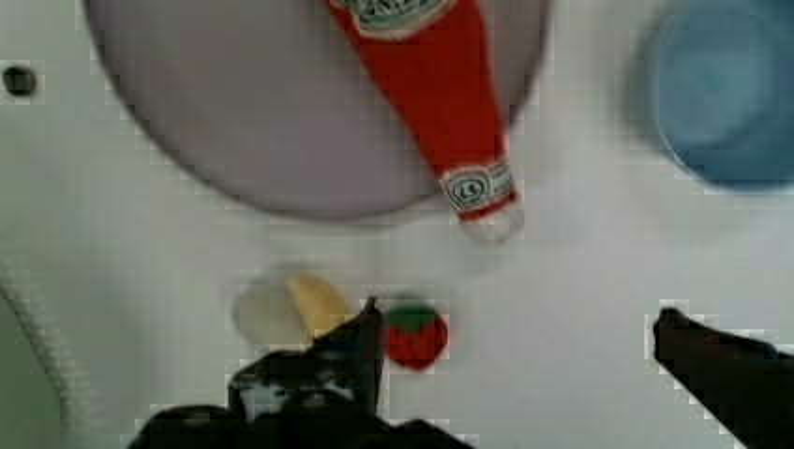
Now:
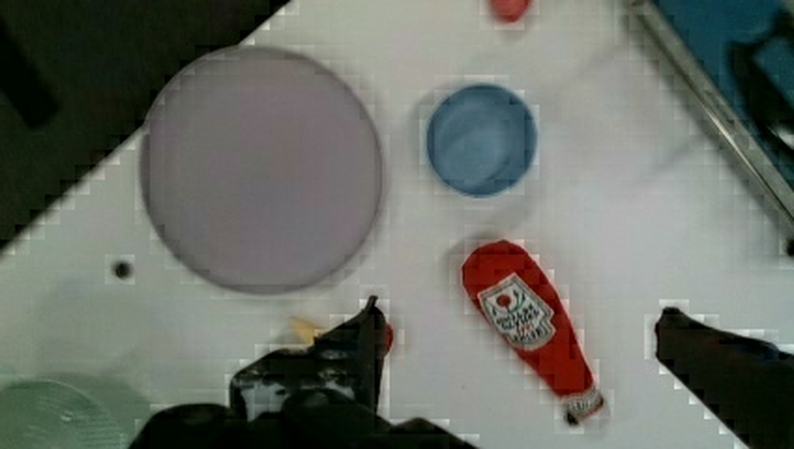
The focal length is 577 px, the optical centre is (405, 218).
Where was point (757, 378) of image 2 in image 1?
on the gripper
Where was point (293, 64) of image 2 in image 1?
out of view
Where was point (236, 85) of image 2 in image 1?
out of view
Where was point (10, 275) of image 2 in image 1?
out of view
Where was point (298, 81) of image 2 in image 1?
out of view
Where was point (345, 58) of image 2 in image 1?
out of view
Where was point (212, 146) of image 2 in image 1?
out of view
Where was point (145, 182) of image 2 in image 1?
out of view
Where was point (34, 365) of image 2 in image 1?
out of view
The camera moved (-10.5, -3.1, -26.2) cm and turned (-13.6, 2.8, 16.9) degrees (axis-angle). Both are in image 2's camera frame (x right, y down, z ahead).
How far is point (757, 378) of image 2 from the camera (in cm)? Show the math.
Match in image 1: it moves with the camera, so can't triangulate
Depth by eye ≈ 12.4 cm
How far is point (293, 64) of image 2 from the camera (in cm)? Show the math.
Match in image 1: out of view, so can't triangulate
Depth by eye ≈ 54.0 cm
